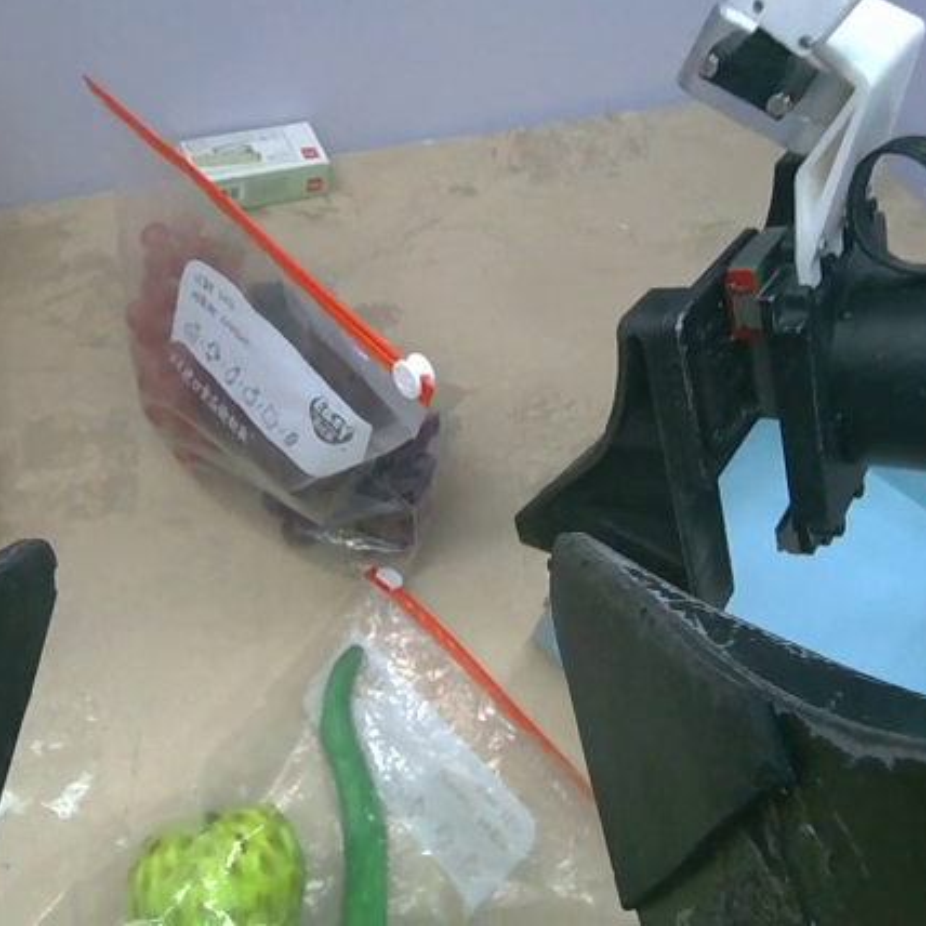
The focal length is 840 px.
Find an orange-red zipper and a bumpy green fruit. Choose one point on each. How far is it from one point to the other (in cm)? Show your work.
Orange-red zipper: at (358, 329), depth ≈ 33.6 cm
Bumpy green fruit: at (232, 870), depth ≈ 34.7 cm
Difference in the image plane ≈ 22.9 cm
Depth difference = 34.7 − 33.6 = 1.1 cm
Distance = √(difference in the image plane² + depth difference²) = √(22.9² + 1.1²) = 22.9 cm
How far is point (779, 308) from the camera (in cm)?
20.9
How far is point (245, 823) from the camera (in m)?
0.364
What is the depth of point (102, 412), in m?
0.559
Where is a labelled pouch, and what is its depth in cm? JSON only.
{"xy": [271, 390], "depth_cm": 39.1}
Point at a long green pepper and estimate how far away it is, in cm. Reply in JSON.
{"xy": [362, 808], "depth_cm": 42.3}
